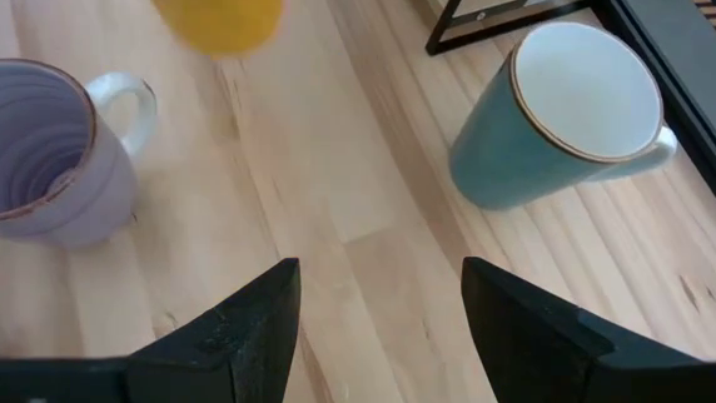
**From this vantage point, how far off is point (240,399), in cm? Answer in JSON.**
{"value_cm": 6.2}

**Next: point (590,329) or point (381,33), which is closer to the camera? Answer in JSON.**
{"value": "point (590,329)"}

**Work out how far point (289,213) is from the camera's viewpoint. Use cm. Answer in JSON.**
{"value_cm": 30.4}

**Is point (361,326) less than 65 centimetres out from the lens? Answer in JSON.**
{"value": true}

